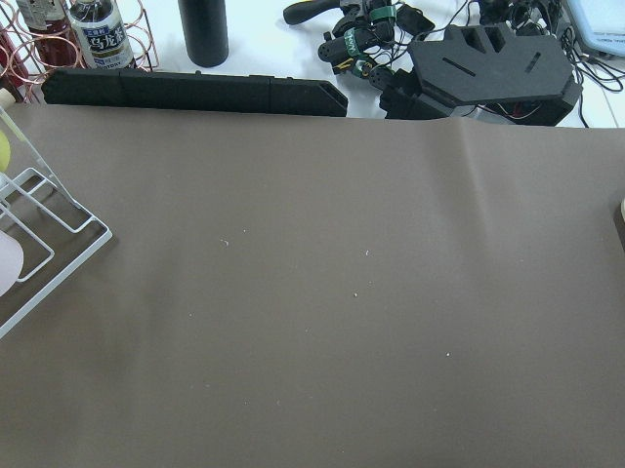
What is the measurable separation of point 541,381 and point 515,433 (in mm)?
66

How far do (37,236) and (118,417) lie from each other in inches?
8.82

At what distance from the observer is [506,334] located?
51.3 cm

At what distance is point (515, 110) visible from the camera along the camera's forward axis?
743 millimetres

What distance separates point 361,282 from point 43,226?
1.199 ft

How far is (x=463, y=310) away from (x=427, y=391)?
10.3 cm

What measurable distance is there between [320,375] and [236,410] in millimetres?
91

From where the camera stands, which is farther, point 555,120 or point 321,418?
point 555,120

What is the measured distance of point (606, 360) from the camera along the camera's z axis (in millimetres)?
511

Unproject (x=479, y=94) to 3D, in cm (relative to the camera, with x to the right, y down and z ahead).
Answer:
(23.3, -20.0, 63.7)

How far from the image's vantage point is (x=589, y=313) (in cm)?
53.5

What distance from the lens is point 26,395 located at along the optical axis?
435mm

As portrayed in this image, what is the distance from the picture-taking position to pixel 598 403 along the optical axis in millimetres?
489

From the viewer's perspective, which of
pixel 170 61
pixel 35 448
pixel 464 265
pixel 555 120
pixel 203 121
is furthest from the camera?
pixel 170 61

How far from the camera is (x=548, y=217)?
58.7 cm

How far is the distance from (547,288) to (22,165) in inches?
25.35

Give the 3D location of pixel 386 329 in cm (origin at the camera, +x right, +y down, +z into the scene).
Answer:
(8.1, 10.2, 50.1)

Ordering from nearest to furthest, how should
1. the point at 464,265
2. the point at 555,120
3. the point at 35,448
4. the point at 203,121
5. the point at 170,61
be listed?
the point at 35,448
the point at 464,265
the point at 203,121
the point at 555,120
the point at 170,61

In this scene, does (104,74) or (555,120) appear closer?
(104,74)

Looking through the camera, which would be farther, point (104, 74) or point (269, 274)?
point (104, 74)

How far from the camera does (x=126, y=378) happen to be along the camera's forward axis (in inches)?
17.75

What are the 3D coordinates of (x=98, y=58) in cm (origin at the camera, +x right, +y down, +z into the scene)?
(-27.9, -23.3, 58.9)

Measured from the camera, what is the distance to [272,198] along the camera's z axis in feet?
1.83
